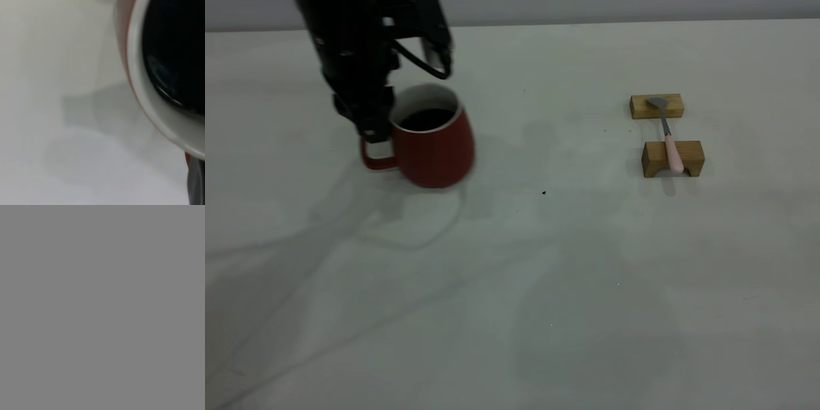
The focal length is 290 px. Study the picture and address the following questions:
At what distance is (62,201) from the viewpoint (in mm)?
235

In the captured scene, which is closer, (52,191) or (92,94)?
(92,94)

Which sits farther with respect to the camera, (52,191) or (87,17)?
(52,191)

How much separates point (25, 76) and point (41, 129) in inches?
1.60

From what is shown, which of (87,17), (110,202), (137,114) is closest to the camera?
(87,17)

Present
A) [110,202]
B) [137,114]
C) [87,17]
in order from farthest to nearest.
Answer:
[110,202] → [137,114] → [87,17]

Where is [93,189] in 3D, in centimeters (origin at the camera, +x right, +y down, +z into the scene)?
(-0.7, 6.6, 22.7)

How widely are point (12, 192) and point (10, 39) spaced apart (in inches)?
4.75

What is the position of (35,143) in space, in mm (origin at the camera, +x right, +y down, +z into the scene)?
(-49, 30, 218)

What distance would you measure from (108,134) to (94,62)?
0.175 ft

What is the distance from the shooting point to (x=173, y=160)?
0.688 ft

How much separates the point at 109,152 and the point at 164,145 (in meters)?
0.039

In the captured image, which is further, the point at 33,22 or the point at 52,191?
the point at 52,191

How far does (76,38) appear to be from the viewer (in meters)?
0.185

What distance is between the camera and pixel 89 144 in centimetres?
21.3

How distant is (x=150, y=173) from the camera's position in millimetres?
216

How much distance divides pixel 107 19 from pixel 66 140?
0.089 meters

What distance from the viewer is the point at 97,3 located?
0.176 metres

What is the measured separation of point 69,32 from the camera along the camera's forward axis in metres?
0.184

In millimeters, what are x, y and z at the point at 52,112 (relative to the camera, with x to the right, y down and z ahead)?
(-34, 7, 207)

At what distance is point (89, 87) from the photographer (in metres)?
0.196

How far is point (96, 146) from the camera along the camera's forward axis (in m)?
0.213

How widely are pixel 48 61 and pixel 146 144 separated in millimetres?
88
